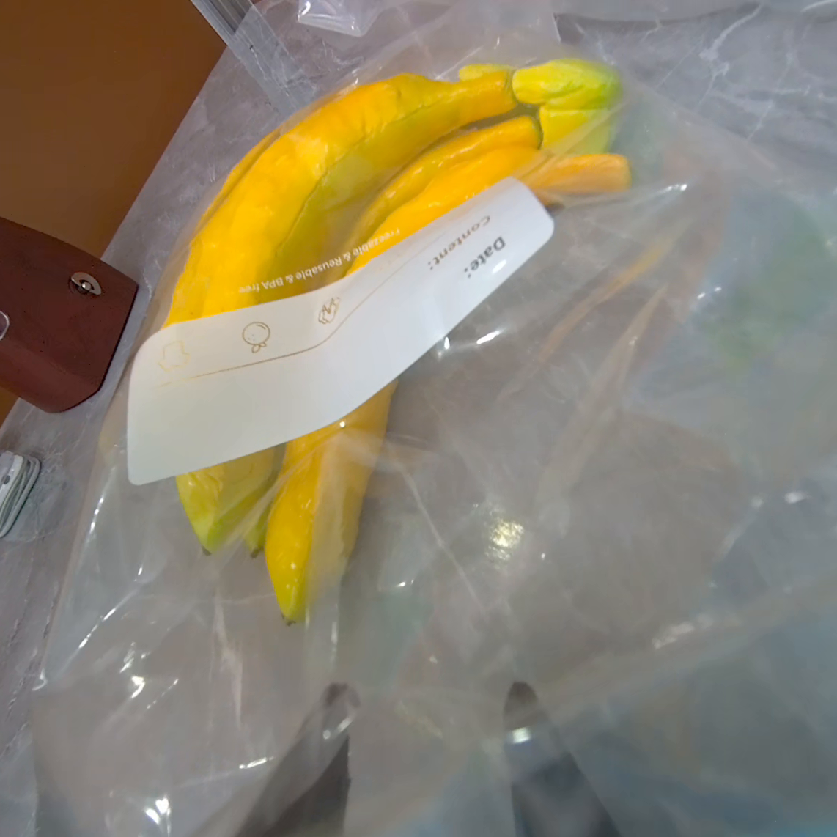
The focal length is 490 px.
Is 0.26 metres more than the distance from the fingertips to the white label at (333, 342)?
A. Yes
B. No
A. Yes
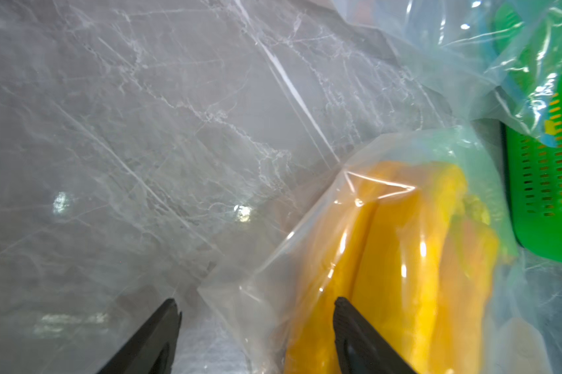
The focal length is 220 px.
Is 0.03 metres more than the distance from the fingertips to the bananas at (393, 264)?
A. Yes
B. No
B. No
